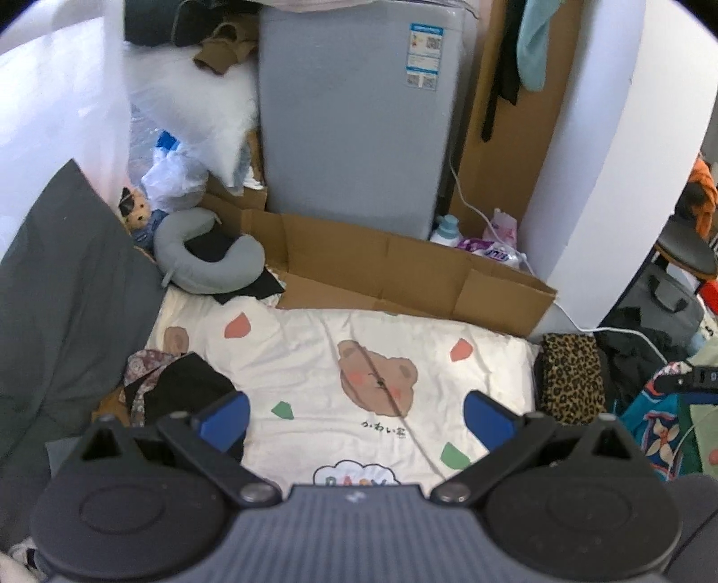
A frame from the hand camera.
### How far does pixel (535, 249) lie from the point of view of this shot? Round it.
Approx. 81 centimeters

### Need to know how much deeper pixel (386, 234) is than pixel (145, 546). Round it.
Approx. 75 centimeters

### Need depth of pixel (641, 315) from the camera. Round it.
Approx. 79 centimeters

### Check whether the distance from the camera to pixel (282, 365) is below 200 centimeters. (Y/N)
Y

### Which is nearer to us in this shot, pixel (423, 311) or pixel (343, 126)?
Pixel (343, 126)

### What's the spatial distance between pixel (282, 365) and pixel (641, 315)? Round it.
Approx. 112 centimeters

